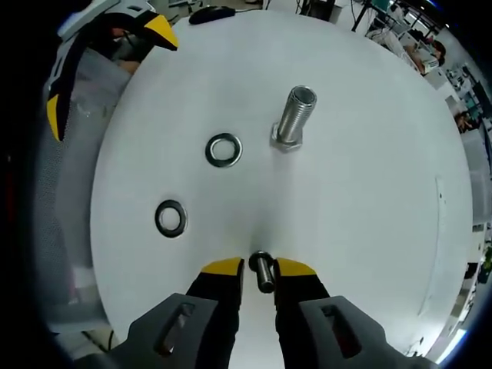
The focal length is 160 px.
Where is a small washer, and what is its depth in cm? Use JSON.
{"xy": [227, 137], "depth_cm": 15.2}
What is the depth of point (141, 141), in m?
0.153
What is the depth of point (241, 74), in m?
0.170
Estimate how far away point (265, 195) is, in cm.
14.4
